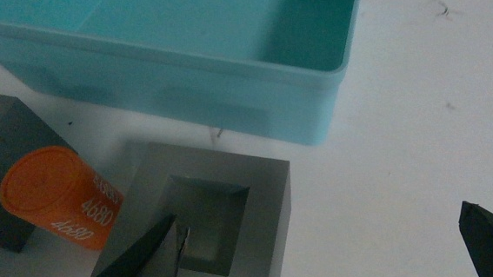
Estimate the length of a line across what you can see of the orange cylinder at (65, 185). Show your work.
Actual size ≈ 4.7 cm
Edges: (46, 228), (78, 156)
Size in pixels = √((78 − 46)² + (228 − 156)²) = 79 px
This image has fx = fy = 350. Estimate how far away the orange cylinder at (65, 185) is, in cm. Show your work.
Depth = focal length × actual size / size in pixels = 350 × 4.7 / 79 = 20.8 cm
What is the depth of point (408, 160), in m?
0.296
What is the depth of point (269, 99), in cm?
24.8
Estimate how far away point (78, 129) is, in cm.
32.2
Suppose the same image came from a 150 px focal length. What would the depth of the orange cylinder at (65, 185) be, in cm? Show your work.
Depth = focal length × actual size / size in pixels = 150 × 4.7 / 79 = 8.9 cm
